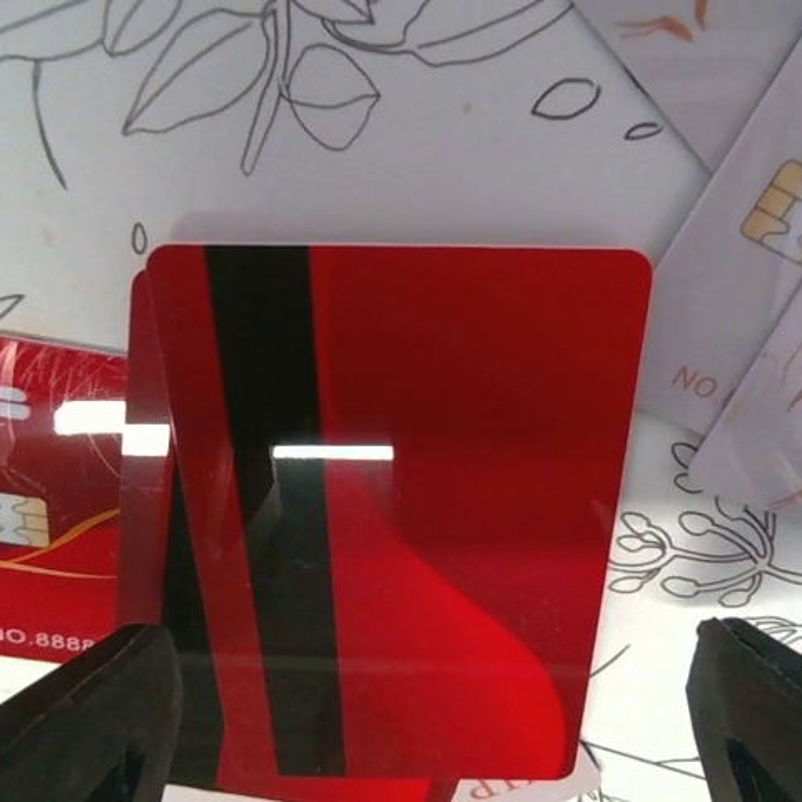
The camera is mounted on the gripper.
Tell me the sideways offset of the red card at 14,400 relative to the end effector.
2.1 in left
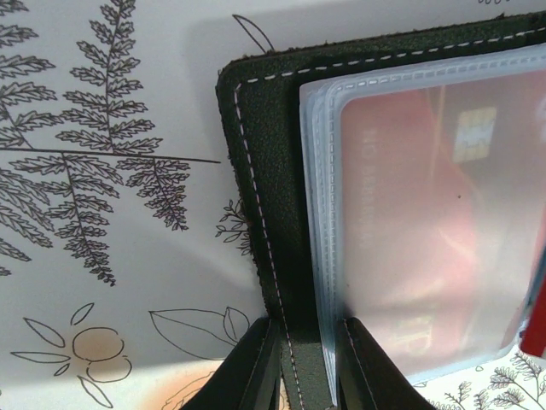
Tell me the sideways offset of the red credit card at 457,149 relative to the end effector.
1.2 in right
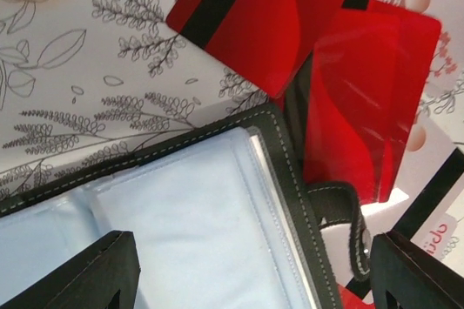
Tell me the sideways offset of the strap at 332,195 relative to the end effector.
1.3 in right
